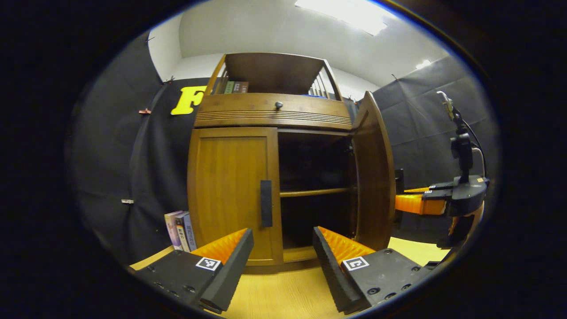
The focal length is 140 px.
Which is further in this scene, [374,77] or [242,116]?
[374,77]

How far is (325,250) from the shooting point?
0.304 ft

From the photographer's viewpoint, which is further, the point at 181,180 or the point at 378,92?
the point at 378,92

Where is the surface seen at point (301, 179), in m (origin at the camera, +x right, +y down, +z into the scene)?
(0.104, 0.115, 0.777)

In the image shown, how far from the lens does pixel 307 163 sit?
792 mm

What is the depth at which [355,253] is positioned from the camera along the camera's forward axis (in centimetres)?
7.9

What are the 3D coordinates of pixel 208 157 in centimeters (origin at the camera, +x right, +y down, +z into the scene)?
(-22.3, -1.2, 38.7)

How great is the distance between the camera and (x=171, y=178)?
70.8 cm

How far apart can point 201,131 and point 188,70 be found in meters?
1.285

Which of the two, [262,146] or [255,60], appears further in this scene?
[255,60]

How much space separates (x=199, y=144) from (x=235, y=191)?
20.2 cm

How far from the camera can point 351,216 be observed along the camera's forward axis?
17.51 inches

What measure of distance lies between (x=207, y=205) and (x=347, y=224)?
50.7cm

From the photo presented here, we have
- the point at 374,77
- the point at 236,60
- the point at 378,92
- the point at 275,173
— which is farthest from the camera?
the point at 374,77

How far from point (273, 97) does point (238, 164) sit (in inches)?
11.61

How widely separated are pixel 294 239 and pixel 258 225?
34.5cm

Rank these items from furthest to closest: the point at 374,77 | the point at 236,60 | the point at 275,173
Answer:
the point at 374,77
the point at 236,60
the point at 275,173

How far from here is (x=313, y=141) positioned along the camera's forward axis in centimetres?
58.7

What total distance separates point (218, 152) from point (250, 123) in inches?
5.61

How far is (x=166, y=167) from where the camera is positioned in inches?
27.80

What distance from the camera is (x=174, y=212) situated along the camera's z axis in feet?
1.547

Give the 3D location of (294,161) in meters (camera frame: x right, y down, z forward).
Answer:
(0.064, 0.000, 0.787)

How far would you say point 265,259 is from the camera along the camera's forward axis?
37.5cm
